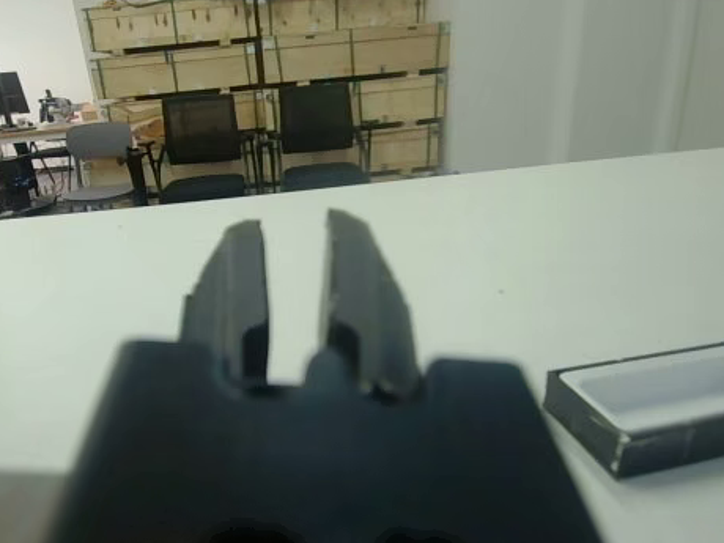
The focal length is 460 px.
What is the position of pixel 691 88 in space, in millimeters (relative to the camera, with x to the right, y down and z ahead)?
(1653, -927, 2589)

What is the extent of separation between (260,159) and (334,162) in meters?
0.455

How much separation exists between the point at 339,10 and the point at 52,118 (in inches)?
88.45

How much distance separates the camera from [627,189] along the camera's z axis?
2.011 ft

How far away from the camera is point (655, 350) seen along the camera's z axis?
0.291 meters

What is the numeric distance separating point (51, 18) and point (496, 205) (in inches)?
168.83

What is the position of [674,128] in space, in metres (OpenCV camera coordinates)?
(1.672, -0.777, 2.768)

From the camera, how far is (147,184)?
2.461 metres

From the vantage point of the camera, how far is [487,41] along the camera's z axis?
2.695 m

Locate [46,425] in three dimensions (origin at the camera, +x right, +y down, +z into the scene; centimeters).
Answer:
(-17.1, 8.5, 23.2)

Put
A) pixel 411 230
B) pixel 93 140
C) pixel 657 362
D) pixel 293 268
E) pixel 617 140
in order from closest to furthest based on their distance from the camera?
pixel 657 362
pixel 293 268
pixel 411 230
pixel 93 140
pixel 617 140

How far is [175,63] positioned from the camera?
2608 mm

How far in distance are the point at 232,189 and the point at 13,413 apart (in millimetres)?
2321

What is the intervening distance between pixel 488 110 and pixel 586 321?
9.089ft

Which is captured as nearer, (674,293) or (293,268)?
(674,293)

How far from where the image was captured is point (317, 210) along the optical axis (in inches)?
23.80

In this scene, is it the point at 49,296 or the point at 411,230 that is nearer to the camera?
the point at 49,296

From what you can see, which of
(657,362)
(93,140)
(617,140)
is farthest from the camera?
(617,140)

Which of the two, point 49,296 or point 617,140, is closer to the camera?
point 49,296

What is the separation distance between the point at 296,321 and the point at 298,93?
256.4 centimetres

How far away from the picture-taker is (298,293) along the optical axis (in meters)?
0.374

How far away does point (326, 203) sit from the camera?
63.9 centimetres

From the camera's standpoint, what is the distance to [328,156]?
292.5 centimetres
